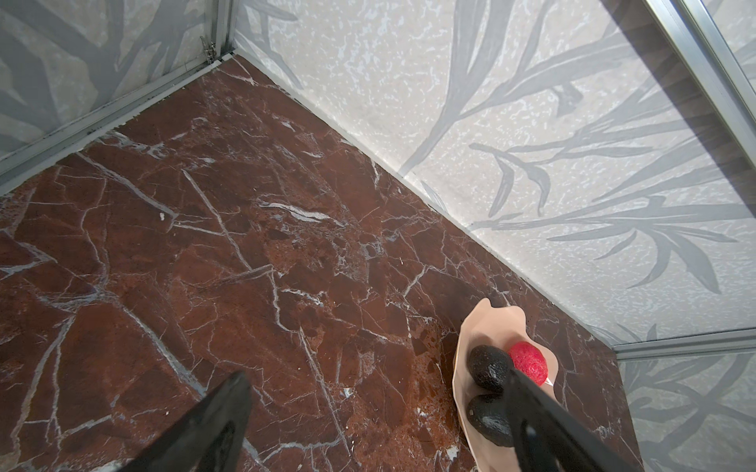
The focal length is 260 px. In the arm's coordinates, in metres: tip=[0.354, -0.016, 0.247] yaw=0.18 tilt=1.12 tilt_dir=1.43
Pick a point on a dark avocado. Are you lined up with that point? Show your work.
Dark avocado: at (486, 417)
Going straight down, the gripper lands at: (249, 401)
Offset right in the picture ≈ 0.296 m
Offset up in the picture ≈ -0.017 m
Picture right, in the arm's axes = (cos(yaw), sin(yaw)) = (cos(0.18), sin(0.18)) = (0.984, 0.179)
Picture up, in the arm's axes = (-sin(yaw), cos(yaw)) = (-0.179, 0.984)
Move = offset right × picture right + offset up × picture up = 0.296 × (0.984, 0.179) + (-0.017) × (-0.179, 0.984) = (0.294, 0.036) m
Target = tip + move = (0.354, -0.016) + (0.294, 0.036) = (0.648, 0.020) m
Length of the move = √(0.294² + 0.036²) = 0.296 m
Lined up (within 0.02 m)? 0.296 ≥ 0.02, so no
